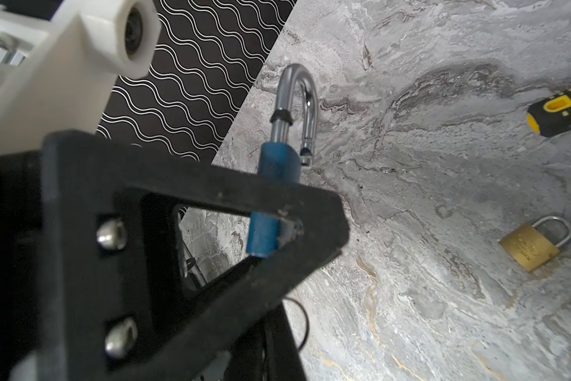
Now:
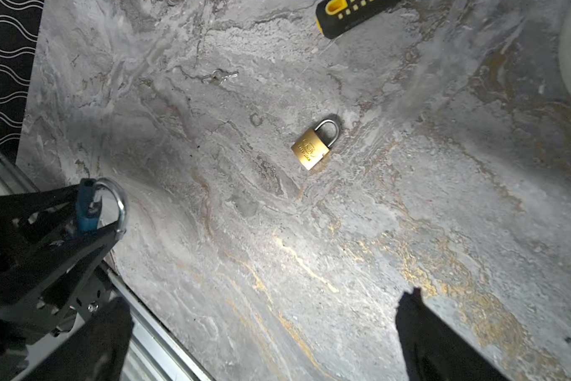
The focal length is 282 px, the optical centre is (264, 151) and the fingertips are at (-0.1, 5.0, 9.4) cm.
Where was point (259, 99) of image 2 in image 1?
[448, 192]
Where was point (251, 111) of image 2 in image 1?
[437, 202]
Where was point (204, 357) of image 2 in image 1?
out of view
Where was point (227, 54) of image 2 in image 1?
[408, 150]
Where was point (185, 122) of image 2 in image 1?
[354, 208]
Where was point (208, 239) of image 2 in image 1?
[371, 337]
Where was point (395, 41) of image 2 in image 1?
out of view
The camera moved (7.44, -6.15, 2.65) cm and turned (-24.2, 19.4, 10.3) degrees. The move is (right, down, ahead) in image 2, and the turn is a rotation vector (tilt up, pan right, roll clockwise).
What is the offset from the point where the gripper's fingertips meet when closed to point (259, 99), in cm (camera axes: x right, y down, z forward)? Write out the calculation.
Match in image 1: (448, 192)
Lens distortion: small
Without the rotation = (448, 192) rotated by (24.2, -19.4, -10.3) degrees = (331, 50)
Parallax in x = 331 - 259 = 72 px
Pixels from centre = 331 - 264 = 67 px
Depth = (focal length × move right - pixels from centre × move ahead) / parallax = (282 × 7.44 - 67 × 2.65) / 72 = (2098.08 - 177.55) / 72 = 1920.53 / 72 = 26.7 cm
Right of the camera ≈ -0.4 cm
Down from the camera ≈ -4.6 cm
Offset = (right, down, depth) - fingertips = (-0.4, -4.6, 26.7) - (-0.1, 5.0, 9.4) = (-0.3, -9.6, 17.3) cm
Between the fingers? no
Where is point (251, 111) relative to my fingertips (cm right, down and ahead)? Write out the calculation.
Match in image 1: (437, 202)
Lens distortion: small
Without the rotation = (437, 202) rotated by (24.2, -19.4, -10.3) degrees = (323, 61)
Parallax in x = 323 - 251 = 72 px
Pixels from centre = 323 - 264 = 59 px
Depth = (focal length × move right - pixels from centre × move ahead) / parallax = (282 × 7.44 - 59 × 2.65) / 72 = (2098.08 - 156.35) / 72 = 1941.73 / 72 = 27.0 cm
Right of the camera ≈ -1.2 cm
Down from the camera ≈ -3.6 cm
Offset = (right, down, depth) - fingertips = (-1.2, -3.6, 27.0) - (-0.1, 5.0, 9.4) = (-1.1, -8.6, 17.6) cm
Between the fingers? no
